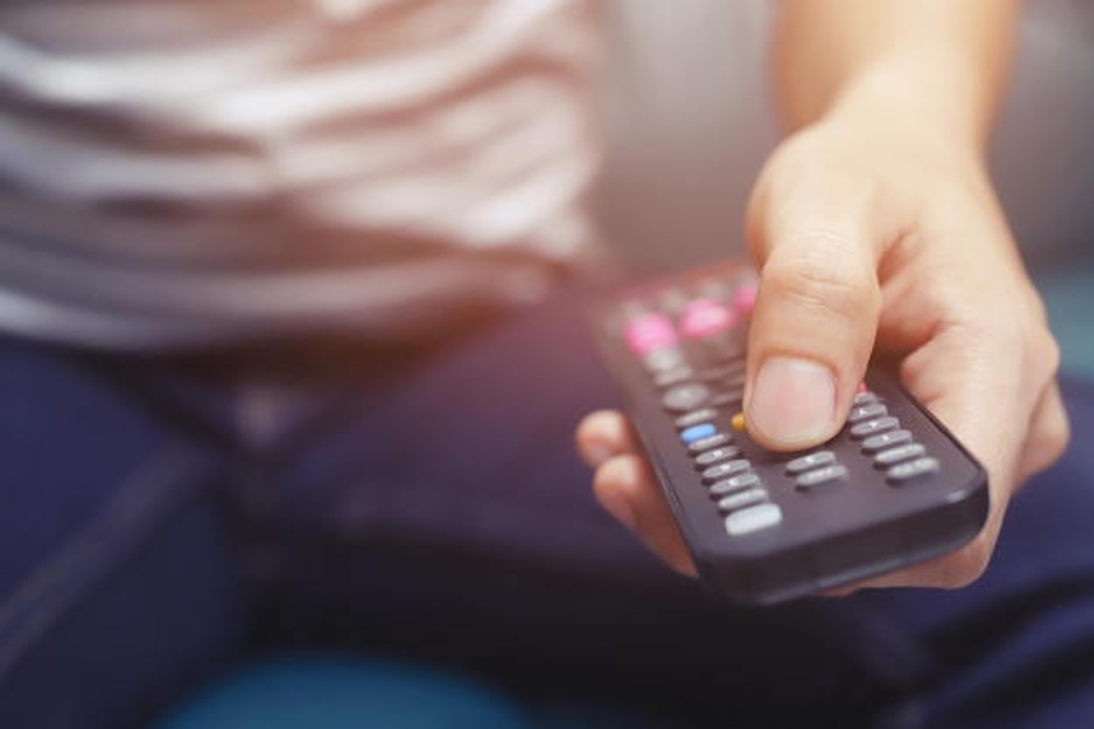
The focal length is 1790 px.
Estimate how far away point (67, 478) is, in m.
0.410
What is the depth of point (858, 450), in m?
0.308
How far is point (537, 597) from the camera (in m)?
0.416
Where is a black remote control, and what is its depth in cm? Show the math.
Pixel: (759, 486)
Edge pixels: (595, 322), (934, 556)
Size in the image = √((934 − 595)² + (556 − 322)²) = 412 px
Physical size ≈ 7.0 cm
Depth = focal length × physical size ÷ size in the image = 1790 × 7.0 ÷ 412 = 30.4 cm
